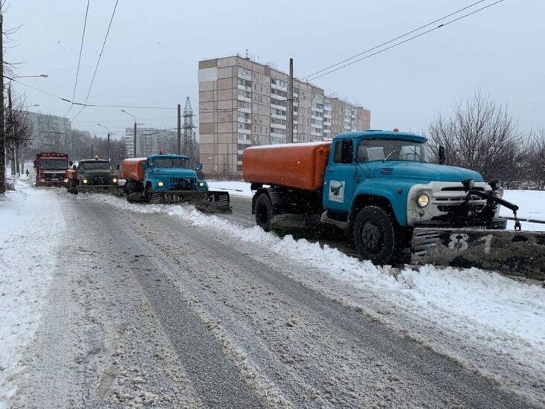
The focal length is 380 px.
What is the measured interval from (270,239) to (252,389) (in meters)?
5.88

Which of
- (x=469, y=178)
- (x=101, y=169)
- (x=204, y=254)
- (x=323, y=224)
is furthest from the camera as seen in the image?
(x=101, y=169)

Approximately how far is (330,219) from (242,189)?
2215 cm

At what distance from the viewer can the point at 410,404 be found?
8.85 feet

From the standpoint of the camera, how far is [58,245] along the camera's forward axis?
784cm

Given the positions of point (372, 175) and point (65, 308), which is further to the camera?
point (372, 175)

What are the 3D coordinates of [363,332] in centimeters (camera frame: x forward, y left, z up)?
(388, -91, -129)

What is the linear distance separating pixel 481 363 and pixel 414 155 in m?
4.69

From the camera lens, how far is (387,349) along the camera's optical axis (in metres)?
3.52

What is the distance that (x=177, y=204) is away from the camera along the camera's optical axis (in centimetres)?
1539

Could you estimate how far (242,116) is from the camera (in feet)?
258

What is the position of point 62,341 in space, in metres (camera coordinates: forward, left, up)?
(3.56, 1.94, -1.27)

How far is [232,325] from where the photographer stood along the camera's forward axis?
399cm

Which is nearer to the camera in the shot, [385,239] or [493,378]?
[493,378]

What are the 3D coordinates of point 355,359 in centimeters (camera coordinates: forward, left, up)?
(332, -71, -134)

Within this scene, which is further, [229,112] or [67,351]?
[229,112]

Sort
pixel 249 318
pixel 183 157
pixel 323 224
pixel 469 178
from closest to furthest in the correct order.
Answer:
pixel 249 318 < pixel 469 178 < pixel 323 224 < pixel 183 157

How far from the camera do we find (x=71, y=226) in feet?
34.0

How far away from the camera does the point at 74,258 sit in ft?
22.1

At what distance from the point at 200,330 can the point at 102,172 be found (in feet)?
70.3

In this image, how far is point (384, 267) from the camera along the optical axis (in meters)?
6.05

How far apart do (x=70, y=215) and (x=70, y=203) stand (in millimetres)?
5241

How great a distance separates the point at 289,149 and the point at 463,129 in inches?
615
